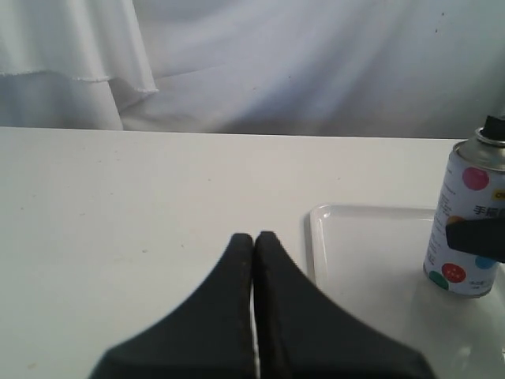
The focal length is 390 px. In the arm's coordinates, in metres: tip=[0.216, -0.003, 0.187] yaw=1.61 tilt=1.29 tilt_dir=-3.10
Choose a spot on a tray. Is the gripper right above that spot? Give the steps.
Tray: at (368, 249)
Spot straight below the gripper: below the picture
Error right in the picture ≈ 0.134 m
Error up in the picture ≈ 0.225 m
Picture right, in the arm's axes = (cos(yaw), sin(yaw)) = (cos(1.61), sin(1.61)) = (-0.039, 0.999)
Picture up, in the arm's axes = (-sin(yaw), cos(yaw)) = (-0.999, -0.039)
Move = error right * picture right + error up * picture up = 0.134 * (-0.039, 0.999) + 0.225 * (-0.999, -0.039) = (-0.230, 0.125) m
New position = tip + move = (0.216, -0.003) + (-0.230, 0.125) = (-0.014, 0.122) m
Distance to move = sqrt((-0.230)^2 + 0.125^2) = 0.262 m
Lined up (within 0.02 m)? 0.262 >= 0.02, so no
